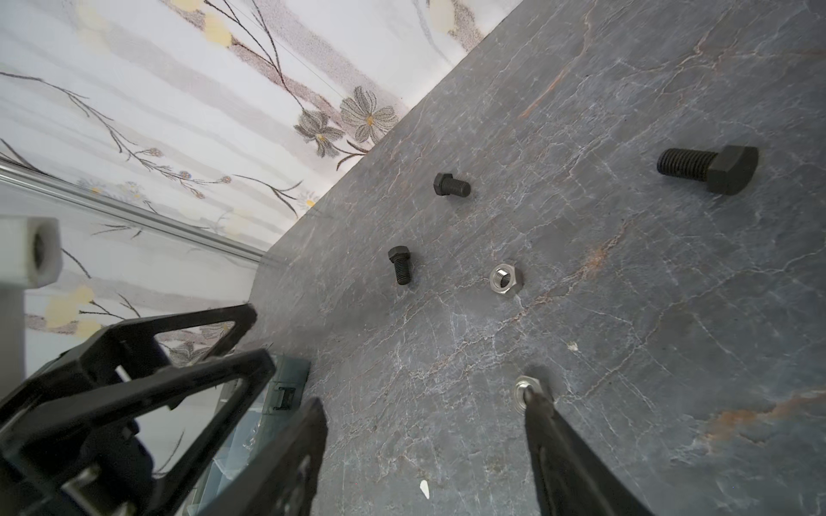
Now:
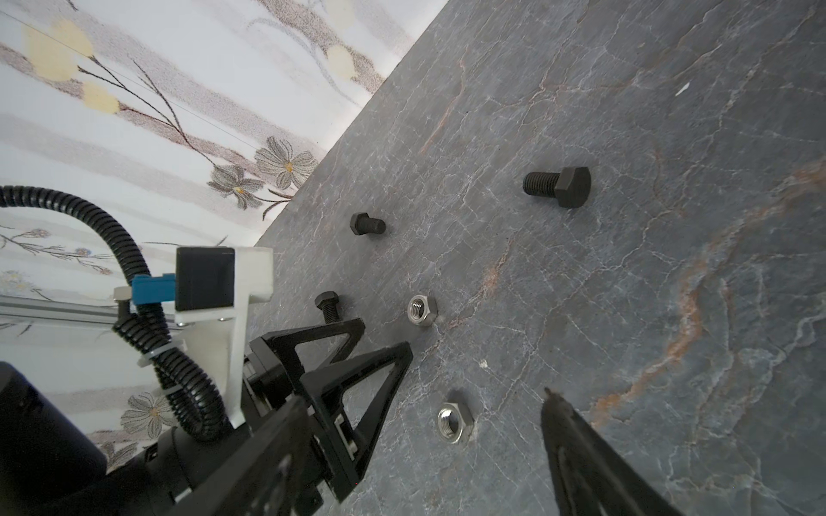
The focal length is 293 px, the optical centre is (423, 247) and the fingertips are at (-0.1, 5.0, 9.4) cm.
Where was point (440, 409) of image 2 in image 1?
[518, 380]
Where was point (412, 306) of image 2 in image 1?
[495, 275]
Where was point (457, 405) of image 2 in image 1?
[538, 381]
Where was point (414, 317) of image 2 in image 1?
[497, 286]
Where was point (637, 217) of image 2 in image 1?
[820, 216]
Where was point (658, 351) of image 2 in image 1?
[822, 376]
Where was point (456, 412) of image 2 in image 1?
[537, 387]
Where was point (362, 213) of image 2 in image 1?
[447, 174]
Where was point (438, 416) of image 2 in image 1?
[513, 387]
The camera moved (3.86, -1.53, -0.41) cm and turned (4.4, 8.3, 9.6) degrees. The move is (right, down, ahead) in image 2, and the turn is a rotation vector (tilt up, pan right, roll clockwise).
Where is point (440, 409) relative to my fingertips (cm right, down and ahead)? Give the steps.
Match in image 1: (518, 380)
Lens distortion: small
With the camera's turn undone = (518, 380) rotated by (-4.4, -8.3, -9.6) degrees = (498, 387)
Parallax in x = 498 - 440 = 58 px
Pixels from centre = 498 - 423 = 75 px
Depth = (focal length * move right - pixels from centre * move ahead) / parallax = (293 * 3.86 - 75 * (-0.41)) / 58 = (1130.98 - (-30.75)) / 58 = 1161.73 / 58 = 20.0 cm
Right of the camera ≈ 1.2 cm
Down from the camera ≈ 10.4 cm
From the fingertips = (right, down, depth) - fingertips = (1.2, 10.4, 20.0) - (-0.1, 5.0, 9.4) = (1.3, 5.4, 10.6) cm
Between the fingers? no
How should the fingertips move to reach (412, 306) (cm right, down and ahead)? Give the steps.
Match in image 1: (495, 275)
Lens distortion: small
With the camera's turn undone = (495, 275) rotated by (-4.4, -8.3, -9.6) degrees = (457, 288)
Parallax in x = 457 - 412 = 45 px
Pixels from centre = 457 - 423 = 34 px
Depth = (focal length * move right - pixels from centre * move ahead) / parallax = (293 * 3.86 - 34 * (-0.41)) / 45 = (1130.98 - (-13.94)) / 45 = 1144.92 / 45 = 25.4 cm
Right of the camera ≈ -1.0 cm
Down from the camera ≈ 4.8 cm
From the fingertips = (right, down, depth) - fingertips = (-1.0, 4.8, 25.4) - (-0.1, 5.0, 9.4) = (-0.9, -0.2, 16.0) cm
Between the fingers? no
